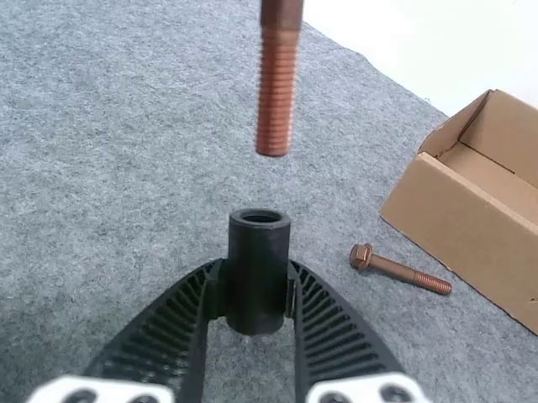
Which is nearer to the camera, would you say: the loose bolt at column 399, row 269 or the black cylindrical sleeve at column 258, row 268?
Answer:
black cylindrical sleeve
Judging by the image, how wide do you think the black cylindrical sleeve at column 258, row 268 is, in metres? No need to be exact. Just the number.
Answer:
0.02
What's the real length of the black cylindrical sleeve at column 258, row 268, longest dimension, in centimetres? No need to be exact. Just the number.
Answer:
4
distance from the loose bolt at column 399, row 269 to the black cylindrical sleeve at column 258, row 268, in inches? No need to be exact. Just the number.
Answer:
7
